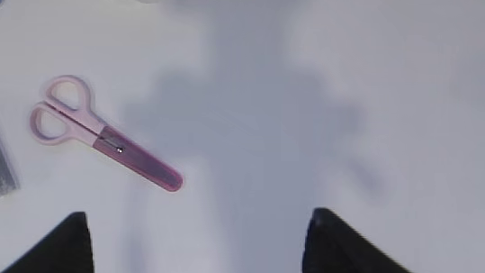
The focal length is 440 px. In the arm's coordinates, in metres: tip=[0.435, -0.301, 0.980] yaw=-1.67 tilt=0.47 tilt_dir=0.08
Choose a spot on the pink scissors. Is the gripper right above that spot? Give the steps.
Pink scissors: at (85, 128)
Going straight down, the gripper lands at: (214, 175)
Error right in the picture: about -0.094 m
Error up in the picture: about 0.034 m
Picture right, in the arm's axes = (cos(yaw), sin(yaw)) = (cos(-1.67), sin(-1.67)) = (-0.099, -0.995)
Picture up, in the arm's axes = (-sin(yaw), cos(yaw)) = (0.995, -0.099)
Move = error right * picture right + error up * picture up = -0.094 * (-0.099, -0.995) + 0.034 * (0.995, -0.099) = (0.043, 0.090) m
Target = tip + move = (0.435, -0.301) + (0.043, 0.090) = (0.478, -0.211) m
Distance to move = sqrt(0.043^2 + 0.090^2) = 0.100 m
Lined up (within 0.02 m)? 0.100 >= 0.02, so no
